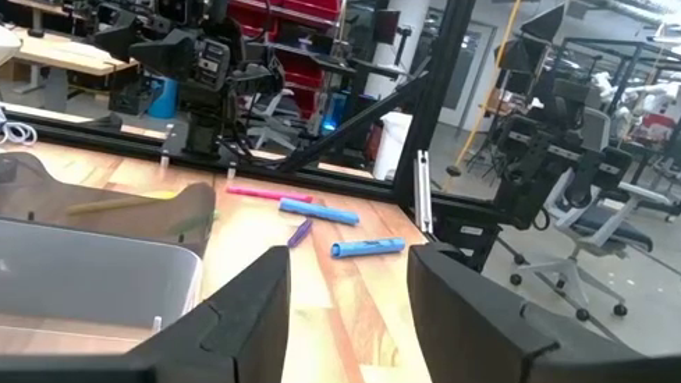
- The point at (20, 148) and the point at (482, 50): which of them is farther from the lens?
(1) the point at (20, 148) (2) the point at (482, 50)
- (2) the point at (482, 50)
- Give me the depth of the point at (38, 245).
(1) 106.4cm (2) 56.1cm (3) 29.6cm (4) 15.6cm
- (3) 29.6cm
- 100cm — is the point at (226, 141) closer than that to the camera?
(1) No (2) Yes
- (2) Yes
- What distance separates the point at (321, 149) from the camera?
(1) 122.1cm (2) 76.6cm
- (2) 76.6cm
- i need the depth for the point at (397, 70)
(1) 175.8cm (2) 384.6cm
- (2) 384.6cm
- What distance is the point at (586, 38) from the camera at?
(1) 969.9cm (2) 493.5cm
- (2) 493.5cm
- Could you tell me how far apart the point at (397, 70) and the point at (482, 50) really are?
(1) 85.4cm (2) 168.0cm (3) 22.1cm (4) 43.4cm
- (2) 168.0cm
